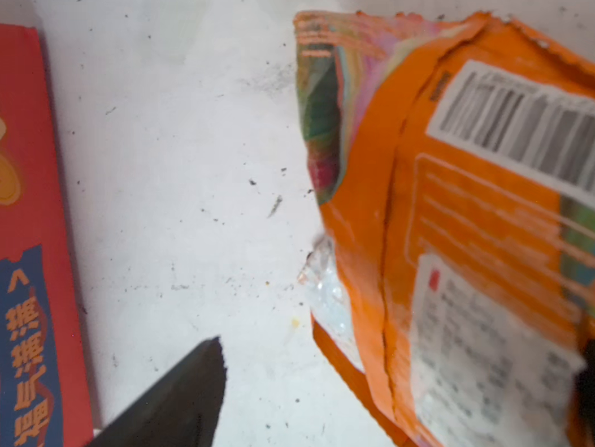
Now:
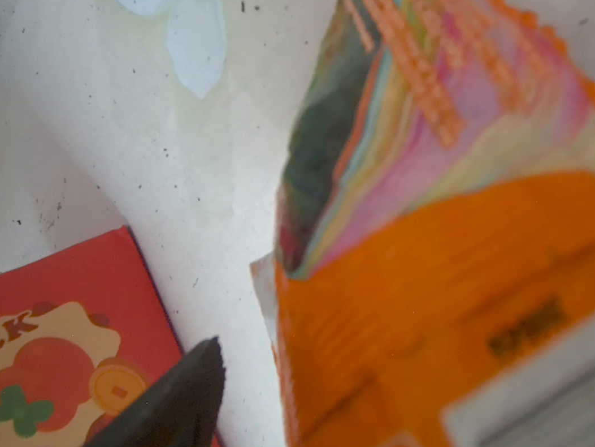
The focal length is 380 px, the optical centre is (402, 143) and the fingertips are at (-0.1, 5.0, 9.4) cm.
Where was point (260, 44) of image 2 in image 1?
out of view
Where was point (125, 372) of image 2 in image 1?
[2, 162]
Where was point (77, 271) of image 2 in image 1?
out of view
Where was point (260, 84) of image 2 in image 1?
out of view
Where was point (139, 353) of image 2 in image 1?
[21, 151]
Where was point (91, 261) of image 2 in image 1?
out of view
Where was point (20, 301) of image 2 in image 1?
out of view
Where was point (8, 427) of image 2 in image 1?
out of view
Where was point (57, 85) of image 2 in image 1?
out of view
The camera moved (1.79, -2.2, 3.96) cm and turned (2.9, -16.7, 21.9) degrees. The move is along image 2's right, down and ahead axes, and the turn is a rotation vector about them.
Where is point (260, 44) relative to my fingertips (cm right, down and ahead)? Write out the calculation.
Same point in image 1: out of view, so can't triangulate
Estimated depth ≈ 12.6 cm
Right of the camera ≈ -4.7 cm
Down from the camera ≈ -3.1 cm
Offset = (right, down, depth) − fingertips = (-4.7, -3.1, 12.6) − (-0.1, 5.0, 9.4) = (-4.6, -8.1, 3.2) cm
If I closed now, would that point be between the fingertips? no
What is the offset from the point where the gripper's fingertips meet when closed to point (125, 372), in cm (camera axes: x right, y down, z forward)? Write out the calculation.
Same point in image 1: (2, 162)
Lens distortion: small, but non-square pixels can throw off triangulation
Estimated depth ≈ 17.0 cm
Right of the camera ≈ -12.4 cm
Down from the camera ≈ 9.5 cm
Offset = (right, down, depth) − fingertips = (-12.4, 9.5, 17.0) − (-0.1, 5.0, 9.4) = (-12.3, 4.5, 7.6) cm
If I closed now, would that point be between the fingertips? no
